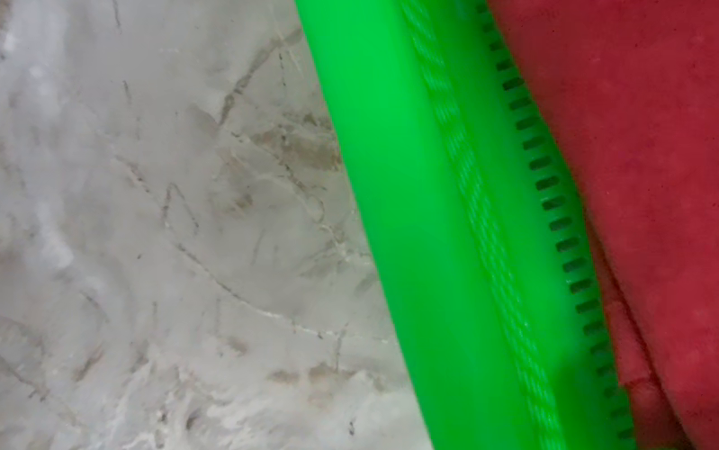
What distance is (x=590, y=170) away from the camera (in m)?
0.155

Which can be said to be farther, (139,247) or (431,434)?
(139,247)

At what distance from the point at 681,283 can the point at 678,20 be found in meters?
0.065

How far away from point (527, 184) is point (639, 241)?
44mm

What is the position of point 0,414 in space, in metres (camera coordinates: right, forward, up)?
(-0.115, 0.211, -0.058)

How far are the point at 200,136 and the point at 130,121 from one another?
2.4cm

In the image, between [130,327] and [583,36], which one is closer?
[583,36]

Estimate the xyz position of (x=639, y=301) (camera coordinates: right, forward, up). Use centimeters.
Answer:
(7.4, 15.0, -1.9)

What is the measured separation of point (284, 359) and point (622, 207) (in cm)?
11.3

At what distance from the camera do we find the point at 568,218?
0.184 metres

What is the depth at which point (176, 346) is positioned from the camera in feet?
0.672

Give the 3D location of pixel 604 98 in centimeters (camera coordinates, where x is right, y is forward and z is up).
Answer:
(6.5, 15.5, 3.1)

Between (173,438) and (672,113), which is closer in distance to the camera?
(672,113)

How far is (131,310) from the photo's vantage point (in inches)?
8.22

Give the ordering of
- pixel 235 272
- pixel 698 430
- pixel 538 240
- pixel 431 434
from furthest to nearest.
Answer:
pixel 235 272 > pixel 538 240 > pixel 698 430 > pixel 431 434

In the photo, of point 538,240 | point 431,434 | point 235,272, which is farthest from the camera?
point 235,272

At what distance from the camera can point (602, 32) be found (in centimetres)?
15.6

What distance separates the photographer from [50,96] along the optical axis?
0.728 feet

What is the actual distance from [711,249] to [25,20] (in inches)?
9.01

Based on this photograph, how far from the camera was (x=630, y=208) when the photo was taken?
15.1 centimetres

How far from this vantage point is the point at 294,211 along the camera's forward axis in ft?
0.671

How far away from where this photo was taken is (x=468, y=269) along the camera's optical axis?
0.329ft

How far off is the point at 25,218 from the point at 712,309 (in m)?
0.214
